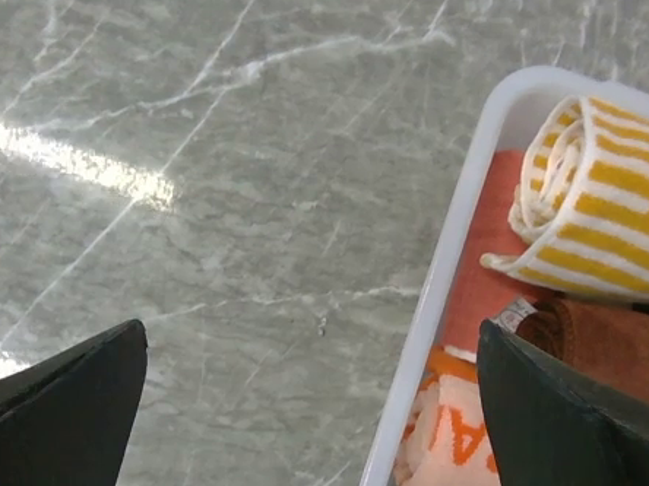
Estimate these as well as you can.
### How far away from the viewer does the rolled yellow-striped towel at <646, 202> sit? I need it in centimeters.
Somewhere near 27.4 cm.

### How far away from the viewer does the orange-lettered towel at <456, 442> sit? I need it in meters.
It's roughly 0.318 m from the lens.

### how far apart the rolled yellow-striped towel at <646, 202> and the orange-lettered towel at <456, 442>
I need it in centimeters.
16.1 cm or so.

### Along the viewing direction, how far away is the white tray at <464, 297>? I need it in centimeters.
Somewhere near 34.4 cm.

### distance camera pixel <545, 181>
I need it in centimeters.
Estimated at 34.6 cm.

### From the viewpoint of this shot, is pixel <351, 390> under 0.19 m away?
No.

